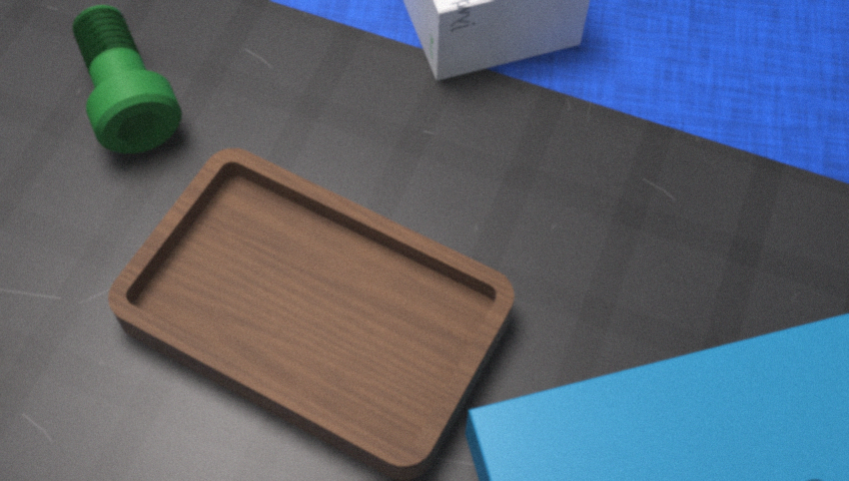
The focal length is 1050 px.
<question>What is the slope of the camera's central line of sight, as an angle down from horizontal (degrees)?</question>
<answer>61</answer>
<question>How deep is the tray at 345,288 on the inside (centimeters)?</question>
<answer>0.9</answer>
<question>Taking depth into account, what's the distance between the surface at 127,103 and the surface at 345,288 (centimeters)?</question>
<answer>9.8</answer>
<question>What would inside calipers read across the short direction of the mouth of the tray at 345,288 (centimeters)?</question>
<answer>6.2</answer>
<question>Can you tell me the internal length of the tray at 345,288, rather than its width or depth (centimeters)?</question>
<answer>10.6</answer>
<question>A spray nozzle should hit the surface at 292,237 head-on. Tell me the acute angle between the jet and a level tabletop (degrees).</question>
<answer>90</answer>
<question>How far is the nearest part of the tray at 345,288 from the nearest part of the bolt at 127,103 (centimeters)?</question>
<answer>2.1</answer>
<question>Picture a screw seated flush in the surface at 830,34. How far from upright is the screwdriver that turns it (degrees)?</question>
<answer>0</answer>
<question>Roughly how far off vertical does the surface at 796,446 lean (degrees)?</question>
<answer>90</answer>
